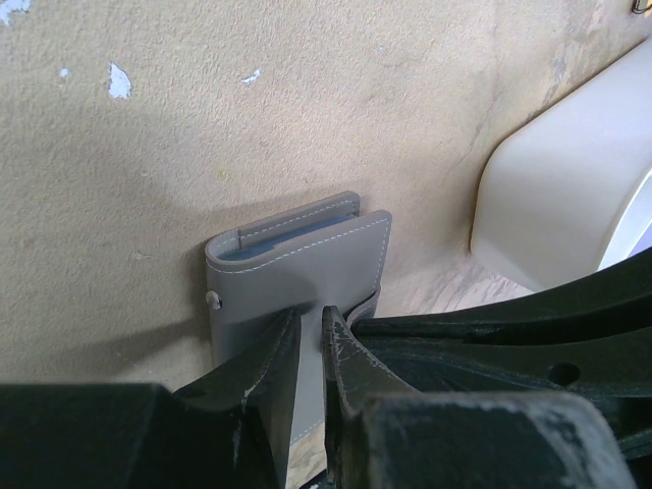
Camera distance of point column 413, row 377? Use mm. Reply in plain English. 154 millimetres from the camera.
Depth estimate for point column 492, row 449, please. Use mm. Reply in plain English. Approximately 30 millimetres.
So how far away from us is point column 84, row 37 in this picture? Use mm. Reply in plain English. Looks like 84 millimetres.
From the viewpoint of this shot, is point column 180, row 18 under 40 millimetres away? no
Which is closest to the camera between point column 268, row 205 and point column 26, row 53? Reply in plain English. Point column 26, row 53 is nearer the lens.
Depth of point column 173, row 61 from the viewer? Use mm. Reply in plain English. Looks like 99 millimetres.
